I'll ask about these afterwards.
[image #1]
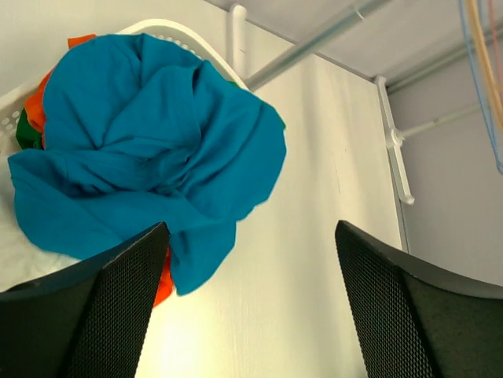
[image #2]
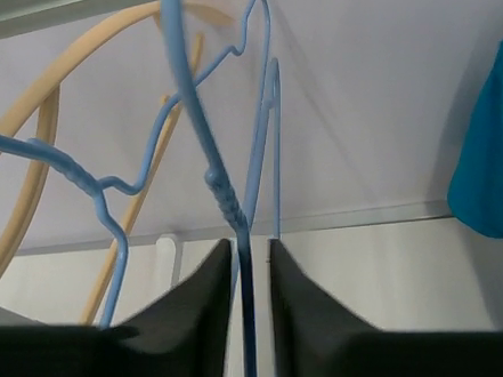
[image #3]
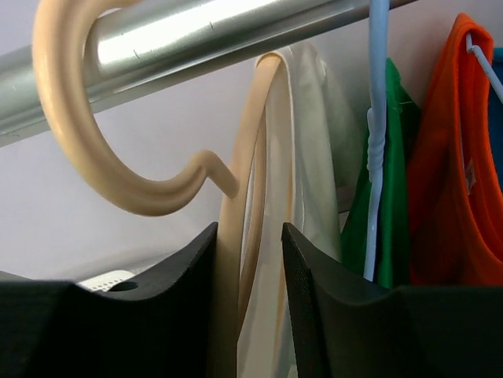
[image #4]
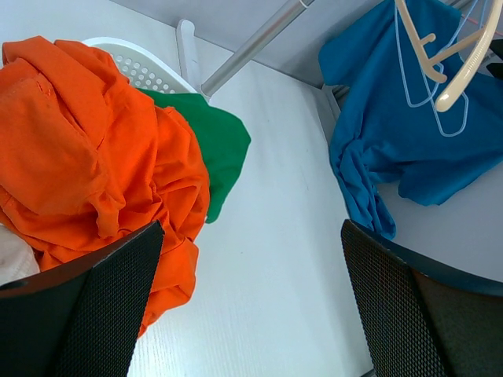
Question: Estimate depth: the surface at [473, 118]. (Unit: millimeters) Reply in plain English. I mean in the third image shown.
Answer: Roughly 221 mm from the viewpoint.

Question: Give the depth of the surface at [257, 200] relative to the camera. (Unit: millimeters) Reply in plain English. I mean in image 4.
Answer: I'd say 565 mm.

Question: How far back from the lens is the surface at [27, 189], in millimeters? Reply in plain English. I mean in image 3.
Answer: It's 412 mm away.

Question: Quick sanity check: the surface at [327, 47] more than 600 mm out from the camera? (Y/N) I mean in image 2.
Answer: N

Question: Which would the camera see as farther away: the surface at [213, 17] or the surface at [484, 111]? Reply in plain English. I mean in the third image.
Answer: Farther: the surface at [484, 111]

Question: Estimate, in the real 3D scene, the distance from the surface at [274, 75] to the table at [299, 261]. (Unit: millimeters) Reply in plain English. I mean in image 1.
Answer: The distance is about 322 mm.

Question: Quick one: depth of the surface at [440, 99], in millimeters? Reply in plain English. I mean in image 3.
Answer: The camera is 269 mm from the surface at [440, 99].

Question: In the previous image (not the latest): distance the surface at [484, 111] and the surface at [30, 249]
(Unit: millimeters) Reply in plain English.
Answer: About 671 mm.

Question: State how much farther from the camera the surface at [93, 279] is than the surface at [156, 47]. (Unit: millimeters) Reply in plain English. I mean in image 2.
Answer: About 289 mm further away.

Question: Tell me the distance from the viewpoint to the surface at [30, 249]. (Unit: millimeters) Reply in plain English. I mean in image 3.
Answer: Roughly 543 mm from the viewpoint.

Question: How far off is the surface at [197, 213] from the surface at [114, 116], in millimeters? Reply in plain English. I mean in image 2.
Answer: It comes to 209 mm.

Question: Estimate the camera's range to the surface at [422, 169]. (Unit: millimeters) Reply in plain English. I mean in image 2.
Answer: The surface at [422, 169] sits about 513 mm away.

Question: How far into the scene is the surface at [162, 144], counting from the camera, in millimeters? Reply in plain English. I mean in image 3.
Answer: I'd estimate 384 mm.

